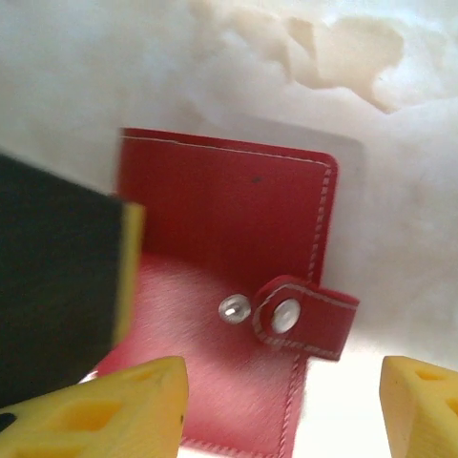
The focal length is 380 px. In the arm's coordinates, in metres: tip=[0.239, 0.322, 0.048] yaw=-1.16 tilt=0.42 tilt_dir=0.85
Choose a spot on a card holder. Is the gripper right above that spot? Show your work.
Card holder: pixel (229, 286)
Going straight down, the gripper lands at: (297, 341)
Gap right in the image ≈ -0.022 m
Gap up in the image ≈ 0.016 m
Image right, in the arm's axes = (cos(yaw), sin(yaw)) = (cos(-1.16), sin(-1.16)) = (0.399, -0.917)
Image up, in the arm's axes = (-sin(yaw), cos(yaw)) = (0.917, 0.399)
Move = gap right · image right + gap up · image up = -0.022 · (0.399, -0.917) + 0.016 · (0.917, 0.399) = (0.006, 0.027) m
New position = tip + move = (0.239, 0.322) + (0.006, 0.027) = (0.245, 0.349) m
Distance to move = √(0.006² + 0.027²) = 0.028 m
Lined up (within 0.02 m)? 0.028 ≥ 0.02, so no
